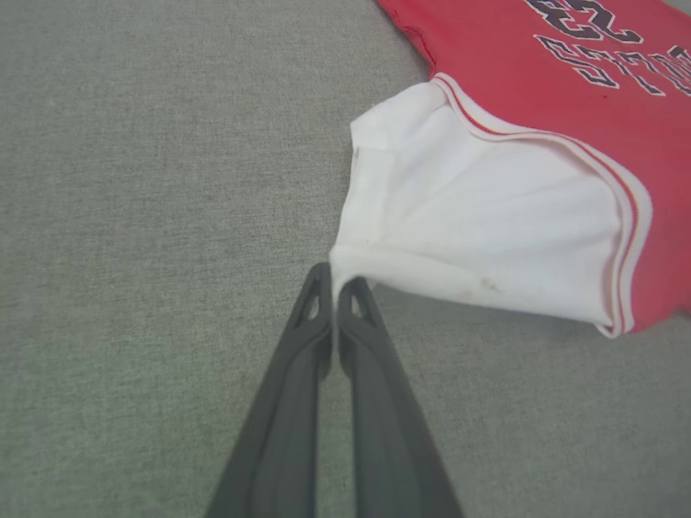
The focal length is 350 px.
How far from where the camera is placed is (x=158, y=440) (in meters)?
0.125

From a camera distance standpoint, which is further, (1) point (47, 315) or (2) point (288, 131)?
(2) point (288, 131)

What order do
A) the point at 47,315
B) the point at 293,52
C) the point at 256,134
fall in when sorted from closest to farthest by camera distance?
1. the point at 47,315
2. the point at 256,134
3. the point at 293,52

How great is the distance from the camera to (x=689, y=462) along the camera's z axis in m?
0.144

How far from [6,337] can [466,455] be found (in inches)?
7.18

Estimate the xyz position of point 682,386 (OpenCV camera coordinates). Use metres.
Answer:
(0.156, 0.060, 0.156)

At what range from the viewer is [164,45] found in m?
0.209

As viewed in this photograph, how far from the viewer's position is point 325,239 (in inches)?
6.36

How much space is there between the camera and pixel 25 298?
13.7 centimetres

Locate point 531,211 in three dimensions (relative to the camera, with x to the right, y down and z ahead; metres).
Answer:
(0.077, -0.020, 0.144)

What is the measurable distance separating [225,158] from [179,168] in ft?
0.073

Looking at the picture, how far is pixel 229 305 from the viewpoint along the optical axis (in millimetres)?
145

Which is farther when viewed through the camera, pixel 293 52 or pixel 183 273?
pixel 293 52

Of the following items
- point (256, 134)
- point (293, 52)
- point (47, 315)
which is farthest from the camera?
point (293, 52)

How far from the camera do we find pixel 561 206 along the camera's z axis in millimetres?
146

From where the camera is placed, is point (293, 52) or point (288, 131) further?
point (293, 52)

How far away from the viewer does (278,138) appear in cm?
18.2

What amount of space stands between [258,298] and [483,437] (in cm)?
10.7

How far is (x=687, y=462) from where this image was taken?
0.472 feet

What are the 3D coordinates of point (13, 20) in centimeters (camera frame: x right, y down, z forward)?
(-22.0, -15.8, 21.5)

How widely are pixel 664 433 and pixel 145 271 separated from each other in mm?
233

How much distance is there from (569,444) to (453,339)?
0.207 feet
